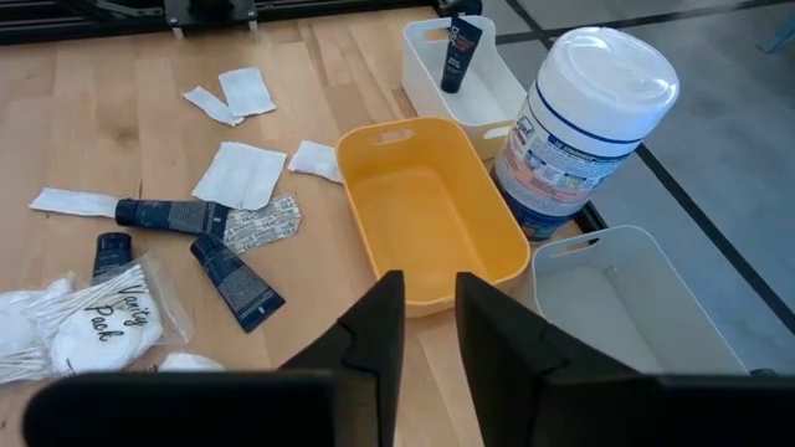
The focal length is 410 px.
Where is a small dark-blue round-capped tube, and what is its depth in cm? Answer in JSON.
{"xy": [465, 32], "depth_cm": 51.8}
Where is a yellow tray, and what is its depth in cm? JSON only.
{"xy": [440, 230], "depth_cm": 46.4}
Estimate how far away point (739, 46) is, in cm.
239.4
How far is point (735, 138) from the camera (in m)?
1.947
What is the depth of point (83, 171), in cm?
45.0
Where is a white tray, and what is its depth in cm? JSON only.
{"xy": [485, 106], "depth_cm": 58.4}
